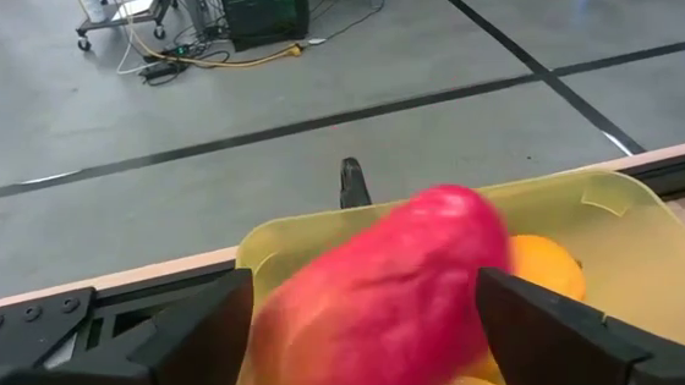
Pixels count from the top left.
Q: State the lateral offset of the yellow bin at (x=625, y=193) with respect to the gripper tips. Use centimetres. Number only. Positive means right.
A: +12.5
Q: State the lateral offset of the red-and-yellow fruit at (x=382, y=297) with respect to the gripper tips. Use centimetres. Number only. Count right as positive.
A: +0.3
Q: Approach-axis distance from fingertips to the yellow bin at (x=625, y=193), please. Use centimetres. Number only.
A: 7.9
